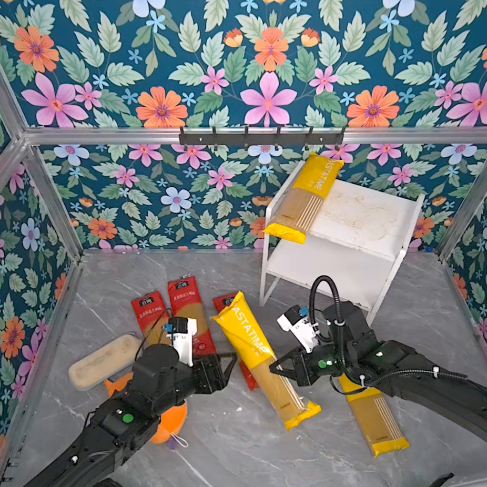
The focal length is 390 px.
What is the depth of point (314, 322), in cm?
74.4
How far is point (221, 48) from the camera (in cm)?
80.5
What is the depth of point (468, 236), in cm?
115.2
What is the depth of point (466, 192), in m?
1.09
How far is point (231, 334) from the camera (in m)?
0.83
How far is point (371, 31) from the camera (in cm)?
77.8
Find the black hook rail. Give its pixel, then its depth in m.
(214, 139), 0.941 m
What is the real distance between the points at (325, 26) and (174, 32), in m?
0.31
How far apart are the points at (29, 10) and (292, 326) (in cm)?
80.6
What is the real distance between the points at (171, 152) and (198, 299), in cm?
40.2
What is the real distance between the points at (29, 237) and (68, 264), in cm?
22.9
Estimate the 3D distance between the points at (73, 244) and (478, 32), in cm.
117.3
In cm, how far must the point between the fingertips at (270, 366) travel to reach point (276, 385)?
4.0
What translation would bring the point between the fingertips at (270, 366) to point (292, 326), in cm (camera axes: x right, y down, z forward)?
3.9, -9.0, -5.6
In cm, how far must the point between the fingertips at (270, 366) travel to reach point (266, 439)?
18.9
